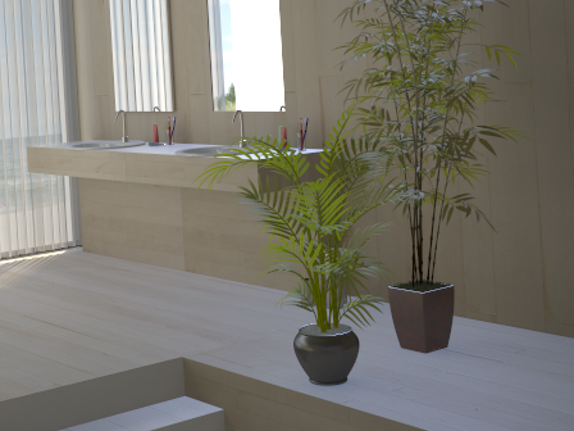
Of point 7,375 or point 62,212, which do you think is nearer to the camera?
point 7,375

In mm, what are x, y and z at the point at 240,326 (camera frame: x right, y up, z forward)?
(-232, -531, 5607)

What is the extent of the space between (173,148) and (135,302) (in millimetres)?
1055

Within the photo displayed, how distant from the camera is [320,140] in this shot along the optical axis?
6.21 metres

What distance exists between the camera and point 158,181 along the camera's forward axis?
255 inches

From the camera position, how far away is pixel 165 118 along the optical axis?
7.24 m

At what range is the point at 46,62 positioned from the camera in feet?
25.4

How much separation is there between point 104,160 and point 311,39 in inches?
62.0

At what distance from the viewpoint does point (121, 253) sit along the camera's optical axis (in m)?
7.59

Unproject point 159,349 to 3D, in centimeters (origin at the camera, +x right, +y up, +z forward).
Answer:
(-58, -60, 522)

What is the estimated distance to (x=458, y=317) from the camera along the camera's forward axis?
565 cm

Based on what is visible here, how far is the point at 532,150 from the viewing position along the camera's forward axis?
17.1ft

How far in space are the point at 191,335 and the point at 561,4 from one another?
225 cm

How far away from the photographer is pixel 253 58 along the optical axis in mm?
6540

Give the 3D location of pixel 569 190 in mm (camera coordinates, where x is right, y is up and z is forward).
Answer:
(1211, 119, 5107)

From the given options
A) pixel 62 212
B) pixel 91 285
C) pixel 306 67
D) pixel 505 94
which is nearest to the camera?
pixel 505 94

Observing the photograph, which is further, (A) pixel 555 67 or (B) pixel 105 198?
(B) pixel 105 198

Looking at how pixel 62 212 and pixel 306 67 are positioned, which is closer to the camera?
pixel 306 67

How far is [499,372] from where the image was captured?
471cm

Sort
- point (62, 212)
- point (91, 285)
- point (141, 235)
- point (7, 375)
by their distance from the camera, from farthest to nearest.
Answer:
1. point (62, 212)
2. point (141, 235)
3. point (91, 285)
4. point (7, 375)

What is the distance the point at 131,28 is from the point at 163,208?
4.02ft

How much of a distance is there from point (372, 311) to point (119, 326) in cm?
126

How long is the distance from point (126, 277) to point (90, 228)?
102cm
